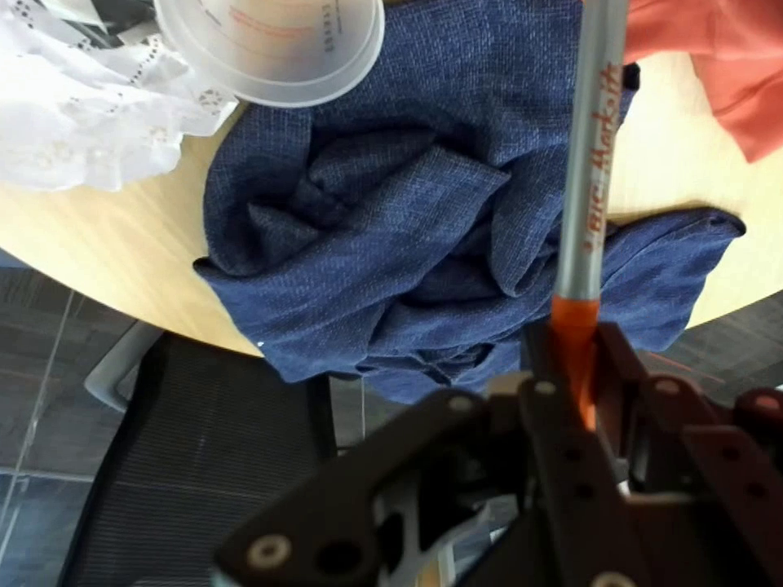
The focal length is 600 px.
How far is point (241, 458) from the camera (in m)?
1.12
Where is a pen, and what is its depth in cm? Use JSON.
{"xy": [590, 172], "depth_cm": 14.3}
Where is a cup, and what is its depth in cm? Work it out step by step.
Position in the image: (277, 48)
Edge pixels: (182, 54), (378, 54)
Apparent span = 378 − 182 = 196 px
Real span ≈ 8.8 cm
Depth = focal length × real span / apparent span = 600 × 8.8 / 196 = 26.9 cm
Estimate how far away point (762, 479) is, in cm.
9.1
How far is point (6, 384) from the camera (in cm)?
238.6
